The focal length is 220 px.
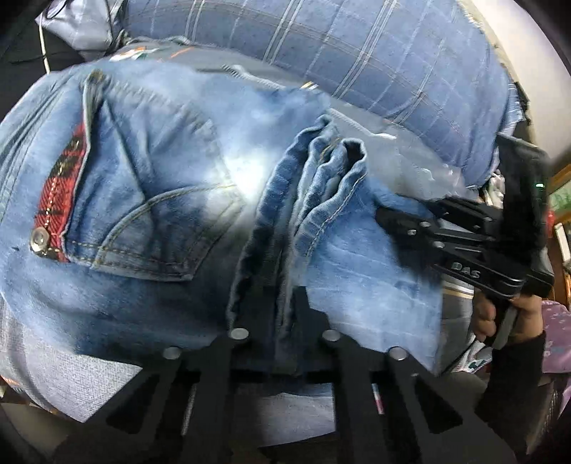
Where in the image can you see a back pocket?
(150,221)

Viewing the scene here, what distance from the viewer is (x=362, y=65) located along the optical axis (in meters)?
0.30

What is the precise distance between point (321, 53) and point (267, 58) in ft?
0.33

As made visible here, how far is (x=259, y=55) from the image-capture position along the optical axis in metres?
0.29

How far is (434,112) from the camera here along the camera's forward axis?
0.37m

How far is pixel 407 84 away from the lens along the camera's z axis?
32.5 centimetres

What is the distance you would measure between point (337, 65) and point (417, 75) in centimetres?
18.7

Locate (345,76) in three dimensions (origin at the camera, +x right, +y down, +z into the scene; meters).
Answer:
(0.123, -0.315, 0.328)

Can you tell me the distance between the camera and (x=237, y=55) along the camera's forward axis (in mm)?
286

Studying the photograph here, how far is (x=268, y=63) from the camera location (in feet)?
1.00

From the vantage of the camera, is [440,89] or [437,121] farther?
[437,121]

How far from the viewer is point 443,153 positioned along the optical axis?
45.1cm

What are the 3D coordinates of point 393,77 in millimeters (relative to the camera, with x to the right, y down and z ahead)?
(228, -332, 317)

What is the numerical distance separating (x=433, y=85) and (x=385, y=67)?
135 mm

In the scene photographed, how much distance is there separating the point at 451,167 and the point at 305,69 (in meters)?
0.50

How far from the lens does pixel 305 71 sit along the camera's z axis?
322 millimetres
